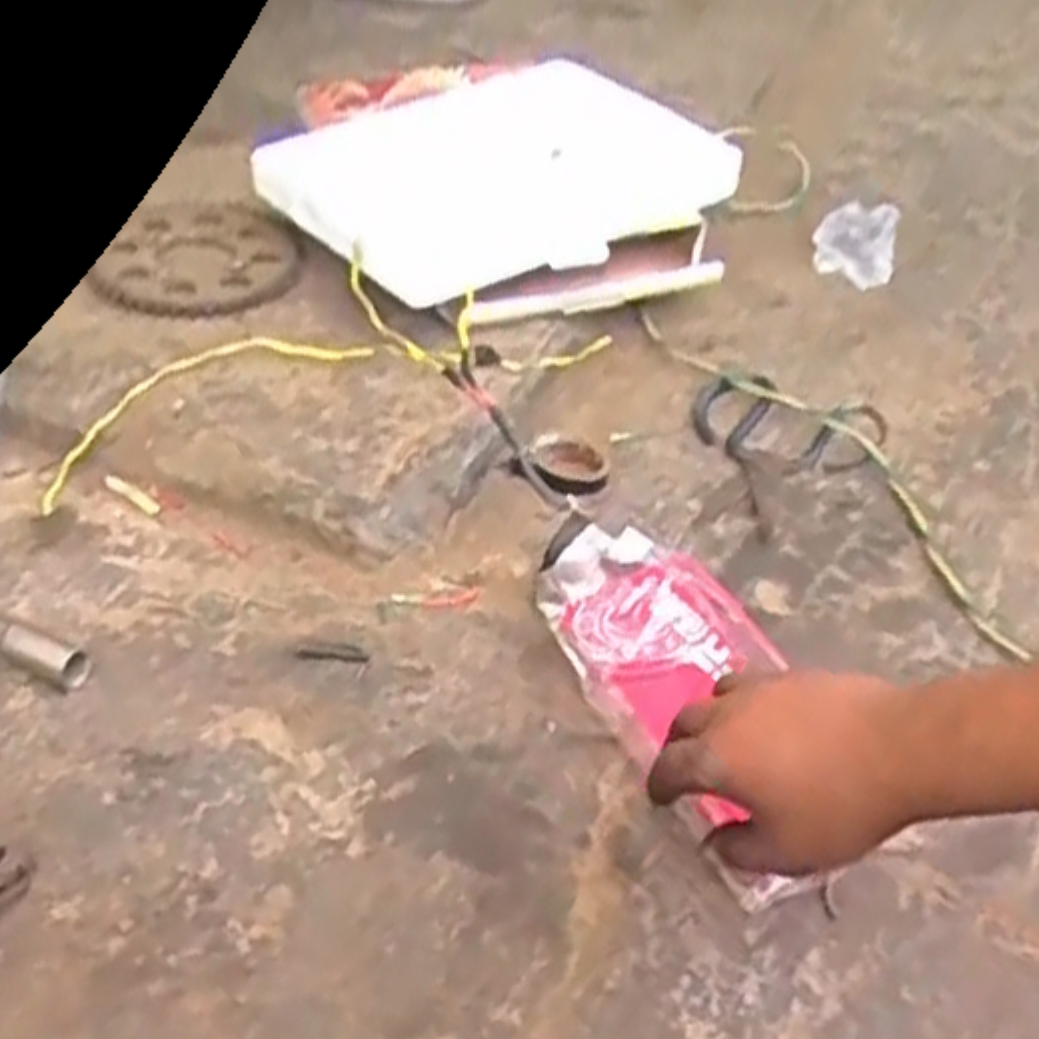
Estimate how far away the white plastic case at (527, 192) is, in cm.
111.1
